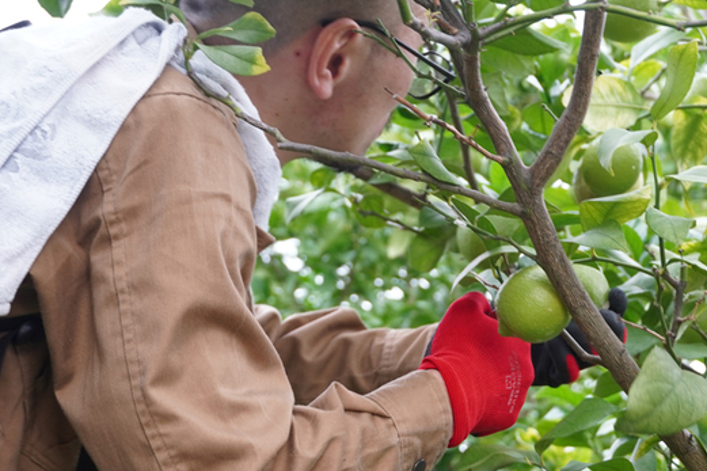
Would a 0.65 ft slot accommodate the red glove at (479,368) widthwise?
yes
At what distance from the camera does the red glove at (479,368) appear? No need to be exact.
4 ft
